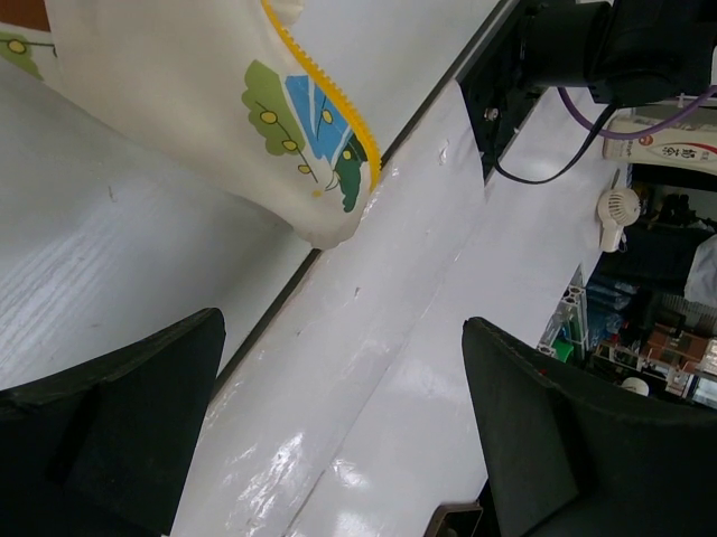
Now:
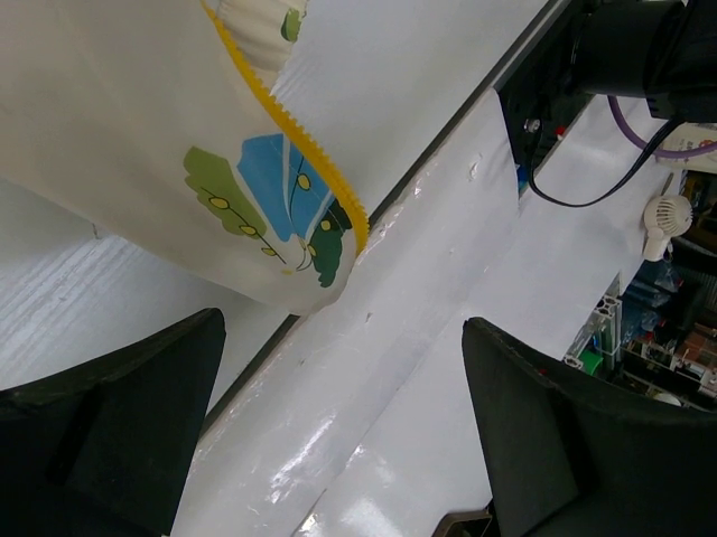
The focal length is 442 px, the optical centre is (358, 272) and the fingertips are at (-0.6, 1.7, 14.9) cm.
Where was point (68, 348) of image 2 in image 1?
[87, 307]
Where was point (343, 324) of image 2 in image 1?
[334, 297]
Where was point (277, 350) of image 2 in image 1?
[276, 319]
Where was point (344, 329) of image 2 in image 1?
[335, 302]
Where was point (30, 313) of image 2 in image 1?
[52, 271]
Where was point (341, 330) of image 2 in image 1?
[333, 303]
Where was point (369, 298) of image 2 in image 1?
[357, 272]
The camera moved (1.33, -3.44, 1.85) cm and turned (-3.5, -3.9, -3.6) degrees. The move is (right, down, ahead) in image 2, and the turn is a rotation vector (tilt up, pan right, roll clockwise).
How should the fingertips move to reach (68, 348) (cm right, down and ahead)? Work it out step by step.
Match in image 1: (87, 307)
Lens distortion: small
Without the rotation = (87, 307) rotated by (3.5, 3.9, 3.6) degrees = (126, 264)
Parallax in y = 264 − 348 = -84 px
Pixels from centre = 264 − 272 = -8 px
Depth = (focal length × move down − pixels from centre × move ahead) / parallax = (442 × (-3.44) − (-8) × 1.85) / (-84) = (-1520.48 − (-14.8)) / (-84) = -1505.68 / (-84) = 17.9 cm
Right of the camera ≈ -11.9 cm
Down from the camera ≈ 3.1 cm
Offset = (right, down, depth) − fingertips = (-11.9, 3.1, 17.9) − (-0.6, 1.7, 14.9) = (-11.3, 1.4, 3.0) cm
Between the fingers? no
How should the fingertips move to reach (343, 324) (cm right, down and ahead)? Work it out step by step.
Match in image 1: (334, 297)
Lens distortion: small
Without the rotation = (334, 297) rotated by (3.5, 3.9, 3.6) degrees = (363, 269)
Parallax in y = 269 − 324 = -55 px
Pixels from centre = 269 − 272 = -3 px
Depth = (focal length × move down − pixels from centre × move ahead) / parallax = (442 × (-3.44) − (-3) × 1.85) / (-55) = (-1520.48 − (-5.55)) / (-55) = -1514.93 / (-55) = 27.5 cm
Right of the camera = (x − centre x) × depth / focal length = (343 − 358) × 27.5 / 442 = -0.9 cm
Down from the camera = (y − centre y) × depth / focal length = (324 − 272) × 27.5 / 442 = 3.2 cm
Offset = (right, down, depth) − fingertips = (-0.9, 3.2, 27.5) − (-0.6, 1.7, 14.9) = (-0.3, 1.5, 12.6) cm
Between the fingers? no
